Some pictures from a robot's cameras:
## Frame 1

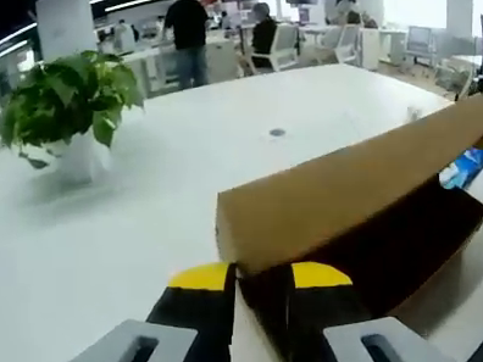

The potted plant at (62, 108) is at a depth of 1.3 feet.
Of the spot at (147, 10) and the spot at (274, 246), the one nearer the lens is the spot at (274, 246).
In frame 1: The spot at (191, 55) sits 8.2 feet from the camera.
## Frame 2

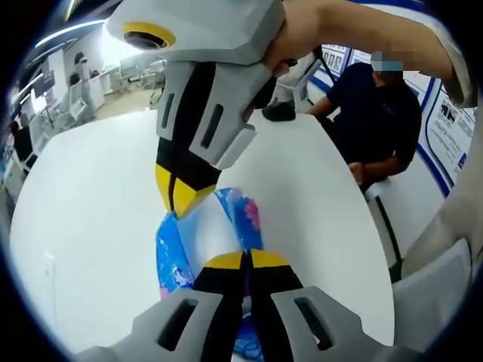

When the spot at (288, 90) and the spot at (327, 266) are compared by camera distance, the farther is the spot at (288, 90).
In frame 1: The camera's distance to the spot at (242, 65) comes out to 10.0 feet.
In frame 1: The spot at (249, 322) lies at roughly 0.9 feet from the camera.
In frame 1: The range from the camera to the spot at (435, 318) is 0.7 feet.
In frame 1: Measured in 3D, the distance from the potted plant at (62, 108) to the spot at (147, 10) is 21.5 feet.
